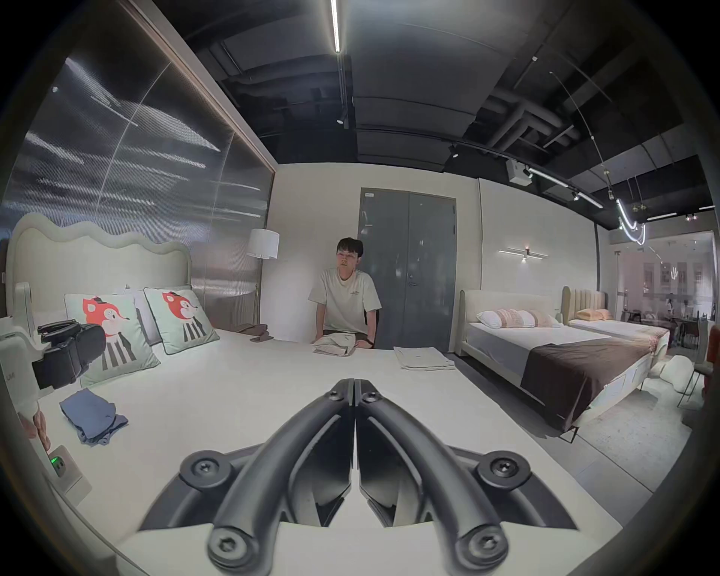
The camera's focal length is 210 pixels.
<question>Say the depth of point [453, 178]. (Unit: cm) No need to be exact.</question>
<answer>About 285 centimetres from the camera.</answer>
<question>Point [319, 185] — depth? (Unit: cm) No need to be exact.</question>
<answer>Depth: 286 centimetres.</answer>
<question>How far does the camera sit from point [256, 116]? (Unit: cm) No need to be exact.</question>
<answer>Roughly 256 centimetres.</answer>
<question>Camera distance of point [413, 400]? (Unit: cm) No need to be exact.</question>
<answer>About 69 centimetres.</answer>
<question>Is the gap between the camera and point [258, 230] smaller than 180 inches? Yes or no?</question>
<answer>Yes.</answer>
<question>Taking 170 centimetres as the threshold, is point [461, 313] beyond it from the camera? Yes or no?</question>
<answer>Yes.</answer>
